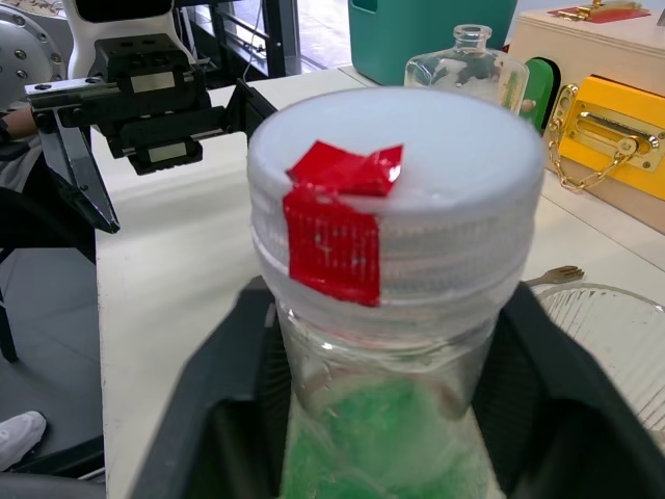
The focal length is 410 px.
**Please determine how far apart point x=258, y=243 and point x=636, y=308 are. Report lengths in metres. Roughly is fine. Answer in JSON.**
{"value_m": 0.17}

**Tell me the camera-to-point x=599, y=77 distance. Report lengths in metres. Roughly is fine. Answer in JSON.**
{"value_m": 0.34}

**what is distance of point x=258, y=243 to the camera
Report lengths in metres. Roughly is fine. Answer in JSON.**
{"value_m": 0.06}

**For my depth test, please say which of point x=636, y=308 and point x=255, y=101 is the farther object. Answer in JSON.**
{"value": "point x=255, y=101"}

